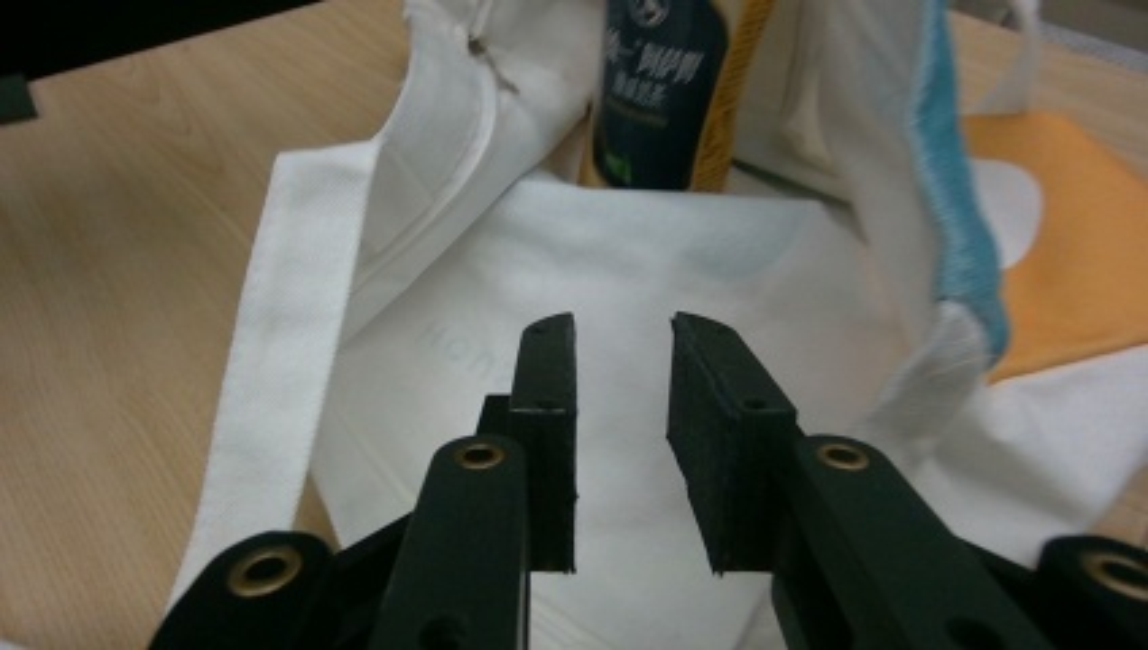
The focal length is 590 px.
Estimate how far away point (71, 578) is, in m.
0.153
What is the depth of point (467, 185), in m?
0.189
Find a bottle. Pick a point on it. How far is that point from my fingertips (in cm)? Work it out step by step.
Where the fingertips would meet: at (619, 358), depth: about 11.2 cm
Bottle: at (680, 44), depth: about 17.6 cm
Ahead = object depth - fingertip depth = 17.6 - 11.2 = 6.4 cm
Right of the fingertips: about 2.4 cm
Down from the fingertips: about -9.0 cm
Distance = sqrt(ahead^2 + right^2 + down^2) = sqrt(6.4^2 + 2.4^2 + (-9.0)^2) = 11.3 cm
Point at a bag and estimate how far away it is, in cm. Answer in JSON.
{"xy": [437, 239], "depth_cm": 19.3}
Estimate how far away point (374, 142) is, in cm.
16.0
